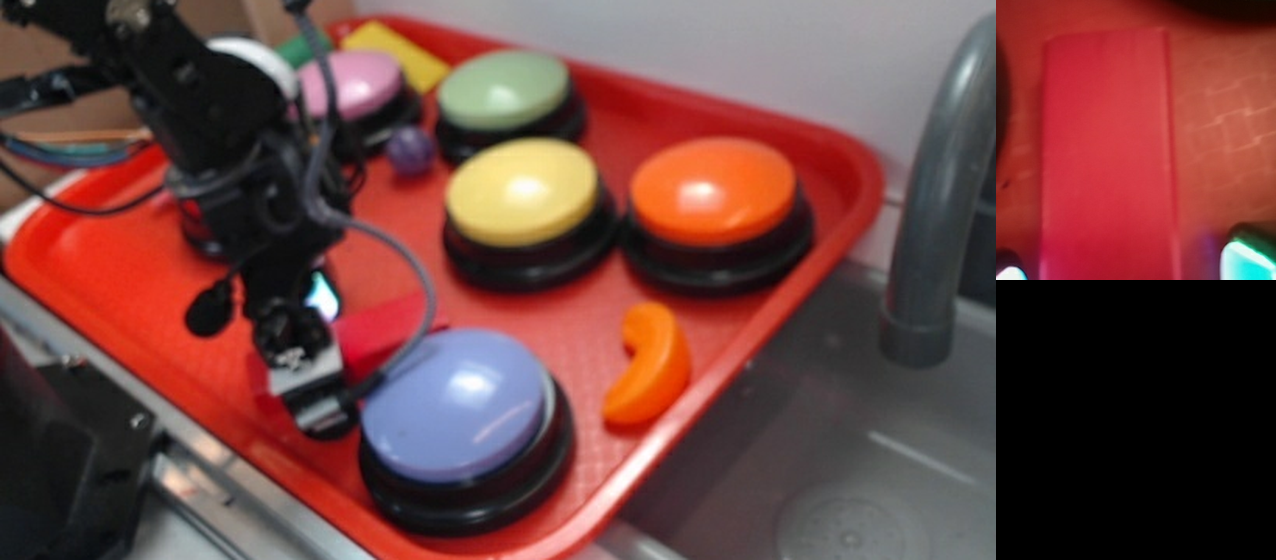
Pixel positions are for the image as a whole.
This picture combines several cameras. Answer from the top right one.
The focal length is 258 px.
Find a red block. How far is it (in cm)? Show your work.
Location: (1109, 191)
Edge pixels: (1042, 194), (1173, 190)
Apparent span = sqrt((1173 - 1042)**2 + (194 - 190)**2) = 131 px
Real span ~ 2.7 cm
Distance = focal length * real span / apparent span = 258 * 2.7 / 131 = 5.3 cm
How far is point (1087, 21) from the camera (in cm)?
7.0
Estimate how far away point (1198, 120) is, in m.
0.065
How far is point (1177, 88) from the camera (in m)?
0.066
